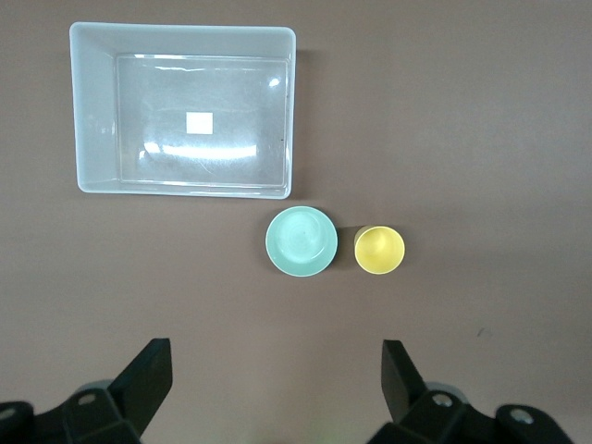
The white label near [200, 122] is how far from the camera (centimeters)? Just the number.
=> 61.2
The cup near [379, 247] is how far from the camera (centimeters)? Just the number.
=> 59.2
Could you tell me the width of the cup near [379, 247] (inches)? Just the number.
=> 3.0
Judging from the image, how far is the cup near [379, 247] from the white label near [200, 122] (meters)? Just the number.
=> 0.370
